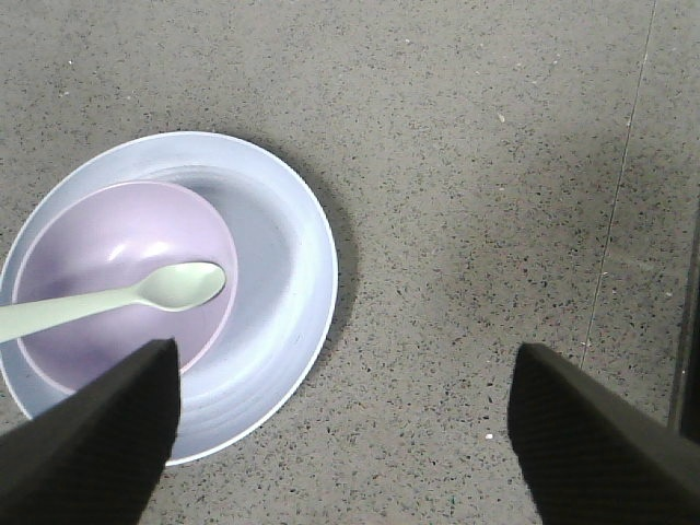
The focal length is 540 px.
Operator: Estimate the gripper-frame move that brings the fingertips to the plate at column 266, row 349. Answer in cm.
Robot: left 5, down 12, forward 20
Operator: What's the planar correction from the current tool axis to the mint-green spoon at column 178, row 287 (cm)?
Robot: left 11, down 9
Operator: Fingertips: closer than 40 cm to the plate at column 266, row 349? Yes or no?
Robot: Yes
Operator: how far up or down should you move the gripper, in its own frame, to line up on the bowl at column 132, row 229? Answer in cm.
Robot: down 6
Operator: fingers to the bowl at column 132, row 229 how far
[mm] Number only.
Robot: 308
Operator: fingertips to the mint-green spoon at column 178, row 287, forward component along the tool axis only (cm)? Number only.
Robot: 23
